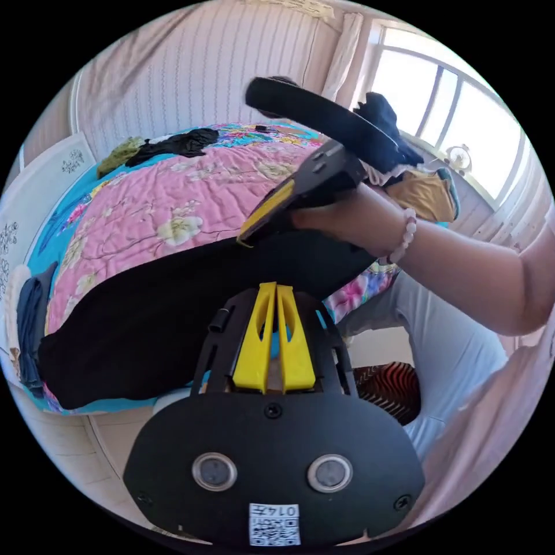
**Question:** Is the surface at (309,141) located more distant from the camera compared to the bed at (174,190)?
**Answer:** Yes.

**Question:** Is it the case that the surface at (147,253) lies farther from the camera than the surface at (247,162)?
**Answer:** No.

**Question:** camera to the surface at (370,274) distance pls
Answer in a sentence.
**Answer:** Relative to the camera, the surface at (370,274) sits at a depth of 42.9 cm.

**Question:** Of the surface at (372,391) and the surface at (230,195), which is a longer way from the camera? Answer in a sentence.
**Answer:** Comparing the surface at (230,195) and the surface at (372,391), the more distant object is the surface at (230,195).

